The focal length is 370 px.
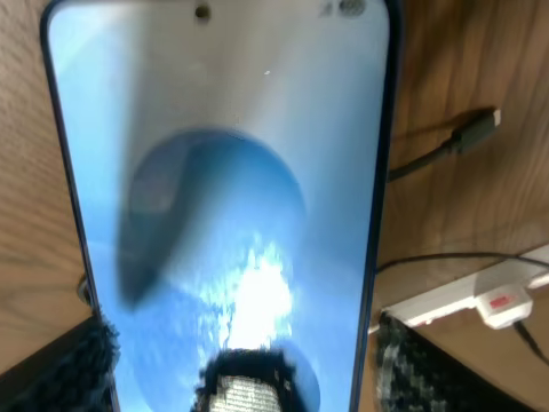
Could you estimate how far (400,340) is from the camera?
0.088 meters

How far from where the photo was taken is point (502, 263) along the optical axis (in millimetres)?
435

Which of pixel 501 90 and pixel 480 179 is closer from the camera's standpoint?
pixel 501 90

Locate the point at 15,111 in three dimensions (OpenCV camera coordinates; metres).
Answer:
(-0.082, -0.030, 0.111)

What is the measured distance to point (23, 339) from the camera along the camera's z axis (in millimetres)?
257

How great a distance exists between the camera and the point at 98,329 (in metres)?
0.088

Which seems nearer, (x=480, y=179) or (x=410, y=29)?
(x=410, y=29)

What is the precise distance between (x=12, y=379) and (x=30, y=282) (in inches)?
6.51

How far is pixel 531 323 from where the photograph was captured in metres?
0.758

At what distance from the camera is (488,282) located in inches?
16.87

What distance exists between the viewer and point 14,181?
5.30 inches

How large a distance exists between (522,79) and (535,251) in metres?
0.328

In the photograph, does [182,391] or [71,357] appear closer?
[71,357]

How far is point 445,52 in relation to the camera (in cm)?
14.5

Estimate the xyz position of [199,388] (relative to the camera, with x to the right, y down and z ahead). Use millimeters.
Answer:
(-21, 50, 101)

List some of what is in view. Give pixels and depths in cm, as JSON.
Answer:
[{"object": "charger", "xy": [455, 140], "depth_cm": 18.8}]

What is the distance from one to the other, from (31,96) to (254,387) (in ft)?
0.354

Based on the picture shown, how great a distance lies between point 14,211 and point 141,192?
106 millimetres
